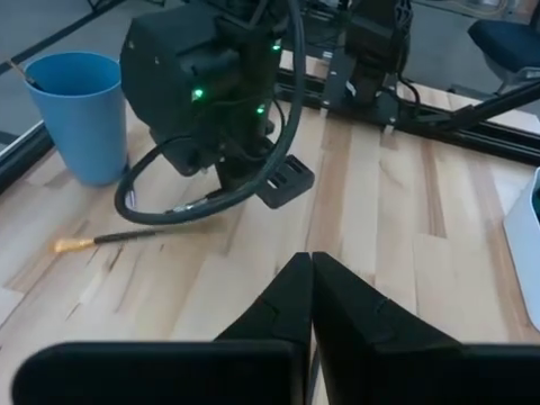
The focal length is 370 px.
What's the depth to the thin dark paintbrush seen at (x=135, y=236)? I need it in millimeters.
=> That's 370 millimeters.
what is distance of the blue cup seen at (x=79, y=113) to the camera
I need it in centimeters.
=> Approximately 32 centimeters.
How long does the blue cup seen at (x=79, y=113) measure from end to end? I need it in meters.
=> around 0.13 meters
